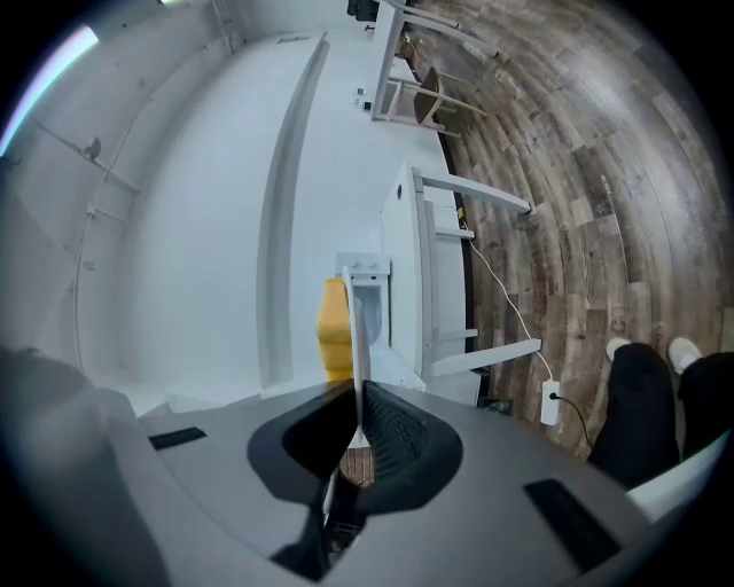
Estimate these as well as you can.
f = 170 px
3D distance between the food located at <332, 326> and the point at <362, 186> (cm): 130.3
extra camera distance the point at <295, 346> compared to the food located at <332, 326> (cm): 93.6
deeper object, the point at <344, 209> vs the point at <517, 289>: point at <344, 209>
